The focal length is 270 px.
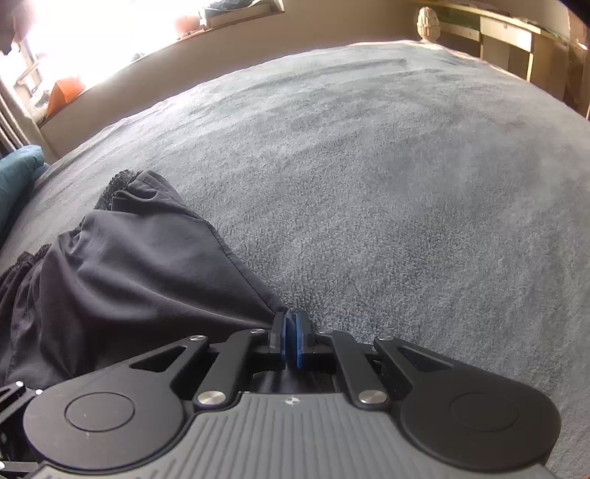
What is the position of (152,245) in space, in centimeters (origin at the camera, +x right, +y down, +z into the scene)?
(-9.5, -0.3, 16.9)

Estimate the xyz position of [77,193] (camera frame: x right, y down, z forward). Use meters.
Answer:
(-0.368, -0.098, 0.355)

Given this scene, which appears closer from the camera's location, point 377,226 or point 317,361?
point 317,361

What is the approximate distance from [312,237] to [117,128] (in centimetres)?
62.9

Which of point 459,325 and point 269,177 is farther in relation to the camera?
point 269,177

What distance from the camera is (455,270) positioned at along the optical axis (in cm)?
15.7

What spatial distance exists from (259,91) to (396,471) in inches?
20.56

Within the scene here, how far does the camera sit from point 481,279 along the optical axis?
0.148 meters

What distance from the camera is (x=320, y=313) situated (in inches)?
6.26

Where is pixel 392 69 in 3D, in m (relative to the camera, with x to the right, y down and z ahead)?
(0.193, -0.349, 0.416)

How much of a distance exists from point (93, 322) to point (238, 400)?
0.145 m

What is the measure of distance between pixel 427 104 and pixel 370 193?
0.718 ft

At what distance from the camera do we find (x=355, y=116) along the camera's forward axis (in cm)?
30.5

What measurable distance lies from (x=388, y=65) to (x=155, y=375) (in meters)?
0.593

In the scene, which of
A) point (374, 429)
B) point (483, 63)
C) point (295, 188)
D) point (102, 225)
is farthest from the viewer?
point (483, 63)

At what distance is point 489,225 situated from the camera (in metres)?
0.171

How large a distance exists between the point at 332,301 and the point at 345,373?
97 millimetres

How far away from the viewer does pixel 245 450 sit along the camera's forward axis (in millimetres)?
41

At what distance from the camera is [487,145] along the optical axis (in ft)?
0.762

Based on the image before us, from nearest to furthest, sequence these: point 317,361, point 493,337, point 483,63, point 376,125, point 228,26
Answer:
1. point 317,361
2. point 493,337
3. point 376,125
4. point 483,63
5. point 228,26

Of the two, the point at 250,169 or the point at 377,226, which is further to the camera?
the point at 250,169

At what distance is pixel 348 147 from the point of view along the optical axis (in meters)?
0.262

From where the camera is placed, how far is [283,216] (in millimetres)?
216
